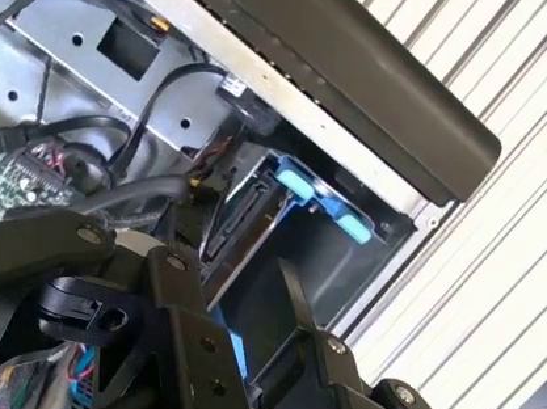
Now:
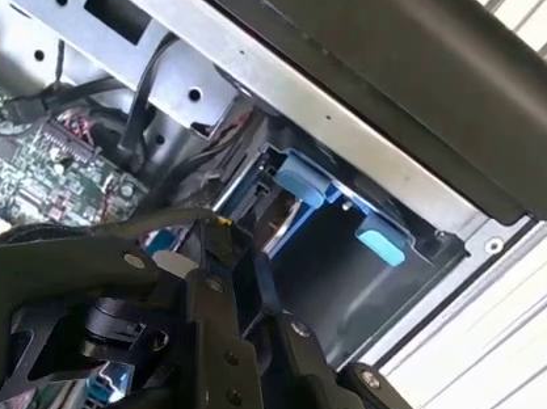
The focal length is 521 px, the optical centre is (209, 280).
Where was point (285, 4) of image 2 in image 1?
[296, 45]
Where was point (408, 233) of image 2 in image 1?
[369, 219]
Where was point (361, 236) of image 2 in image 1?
[339, 221]
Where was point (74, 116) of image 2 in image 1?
[48, 149]
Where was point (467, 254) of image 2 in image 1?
[415, 229]
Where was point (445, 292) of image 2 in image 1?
[400, 260]
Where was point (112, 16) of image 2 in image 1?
[120, 56]
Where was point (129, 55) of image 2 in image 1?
[130, 90]
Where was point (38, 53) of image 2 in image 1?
[12, 94]
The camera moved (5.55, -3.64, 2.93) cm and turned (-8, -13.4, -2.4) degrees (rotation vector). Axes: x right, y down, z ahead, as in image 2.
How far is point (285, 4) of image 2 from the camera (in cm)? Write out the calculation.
Same point in image 1: (296, 45)
Lens distortion: small
Corrected for the turn = (296, 45) rotated by (8, 13.4, 2.4) degrees = (456, -65)
Shift in x = 456 − 285 = 171 px
Pixels from centre = 456 − 209 = 247 px
Depth = (focal length × move right − pixels from centre × move ahead) ÷ shift = (521 × 5.55 − 247 × 2.93) ÷ 171 = (2891.55 − 723.71) ÷ 171 = 2167.84 ÷ 171 = 12.7 cm
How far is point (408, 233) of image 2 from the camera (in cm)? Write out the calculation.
Same point in image 1: (369, 219)
Lens distortion: small
Corrected for the turn = (369, 219) rotated by (8, 13.4, 2.4) degrees = (527, 143)
Shift in x = 527 − 408 = 119 px
Pixels from centre = 527 − 209 = 318 px
Depth = (focal length × move right − pixels from centre × move ahead) ÷ shift = (521 × 5.55 − 318 × 2.93) ÷ 119 = (2891.55 − 931.74) ÷ 119 = 1959.81 ÷ 119 = 16.5 cm
